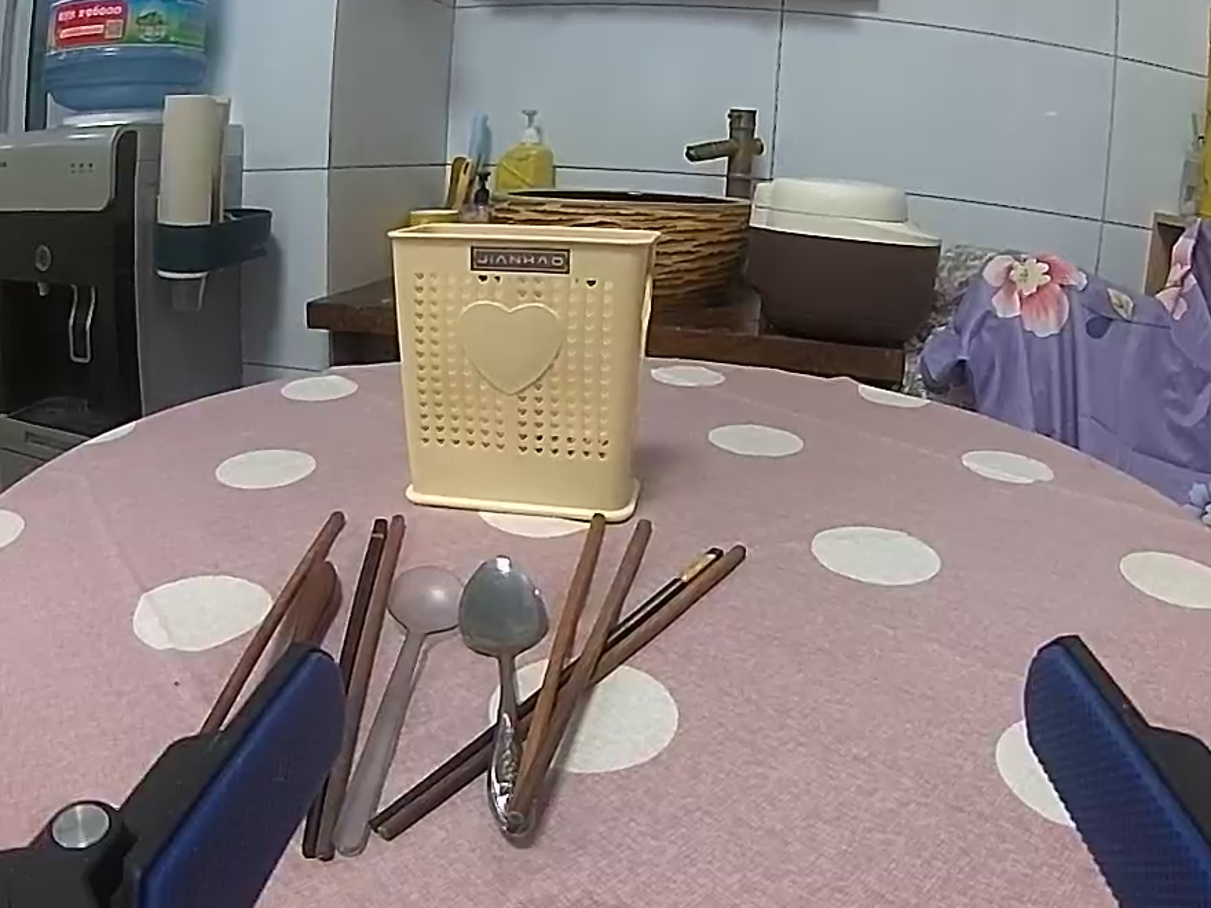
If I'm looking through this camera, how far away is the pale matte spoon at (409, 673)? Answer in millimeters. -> 307 mm.
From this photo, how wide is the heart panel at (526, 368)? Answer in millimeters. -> 55 mm.
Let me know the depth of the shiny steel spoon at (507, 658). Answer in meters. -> 0.321 m.
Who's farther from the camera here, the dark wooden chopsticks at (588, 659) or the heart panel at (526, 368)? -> The heart panel.
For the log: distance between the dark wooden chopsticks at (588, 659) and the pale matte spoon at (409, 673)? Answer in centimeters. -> 7.1 cm.
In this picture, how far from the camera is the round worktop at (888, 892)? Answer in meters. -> 0.212 m.
